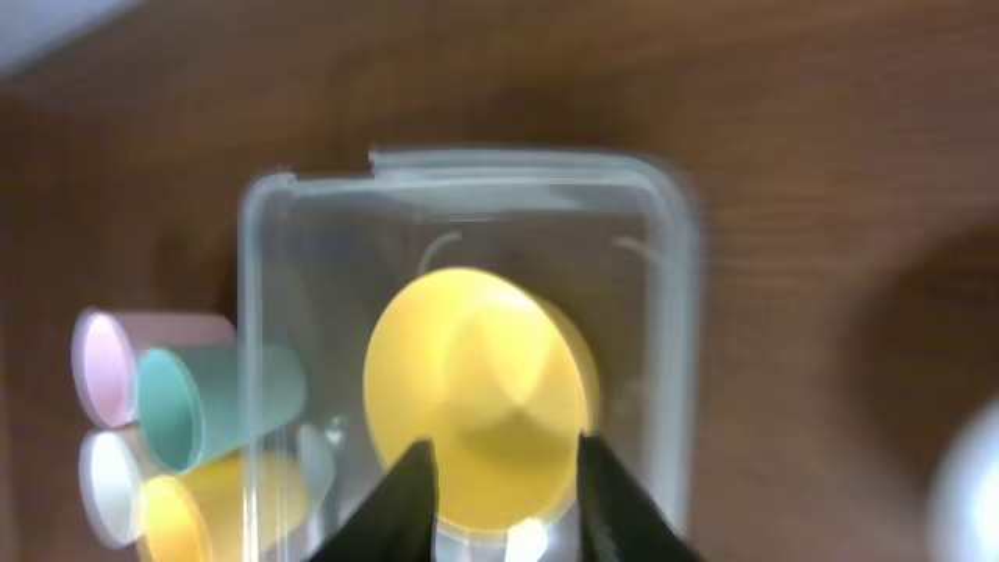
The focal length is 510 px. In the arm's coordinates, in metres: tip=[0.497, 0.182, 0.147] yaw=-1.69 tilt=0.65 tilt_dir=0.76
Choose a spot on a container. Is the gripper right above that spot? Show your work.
Container: at (570, 220)
Going straight down, the gripper lands at: (669, 348)
Error right in the picture ≈ -0.049 m
Error up in the picture ≈ 0.059 m
Picture right, in the arm's axes = (cos(yaw), sin(yaw)) = (cos(-1.69), sin(-1.69)) = (-0.119, -0.993)
Picture up, in the arm's axes = (-sin(yaw), cos(yaw)) = (0.993, -0.119)
Move = error right * picture right + error up * picture up = -0.049 * (-0.119, -0.993) + 0.059 * (0.993, -0.119) = (0.064, 0.042) m
Target = tip + move = (0.497, 0.182) + (0.064, 0.042) = (0.561, 0.224) m
Distance to move = sqrt(0.064^2 + 0.042^2) = 0.077 m
Lined up (within 0.02 m)? 0.077 >= 0.02, so no
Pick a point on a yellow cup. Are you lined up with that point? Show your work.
Yellow cup: at (479, 369)
Going straight down, the gripper lands at: (669, 348)
Error right in the picture ≈ -0.096 m
Error up in the picture ≈ -0.019 m
Picture right, in the arm's axes = (cos(yaw), sin(yaw)) = (cos(-1.69), sin(-1.69)) = (-0.119, -0.993)
Picture up, in the arm's axes = (-sin(yaw), cos(yaw)) = (0.993, -0.119)
Move = error right * picture right + error up * picture up = -0.096 * (-0.119, -0.993) + (-0.019) * (0.993, -0.119) = (-0.007, 0.098) m
Target = tip + move = (0.497, 0.182) + (-0.007, 0.098) = (0.490, 0.280) m
Distance to move = sqrt((-0.007)^2 + 0.098^2) = 0.098 m
Lined up (within 0.02 m)? 0.098 >= 0.02, so no
